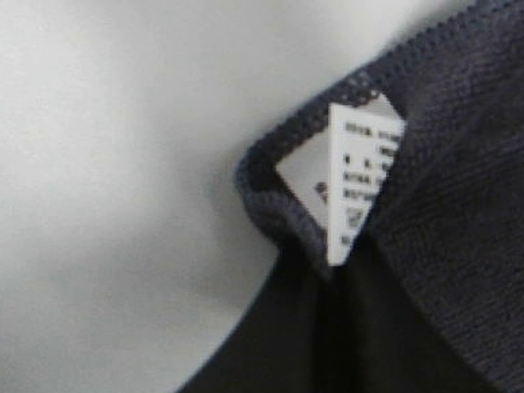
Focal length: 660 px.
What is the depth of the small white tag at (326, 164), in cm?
12.2
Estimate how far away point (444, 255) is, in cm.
13.2
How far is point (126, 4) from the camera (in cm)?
12.2
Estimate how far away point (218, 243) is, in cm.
12.6
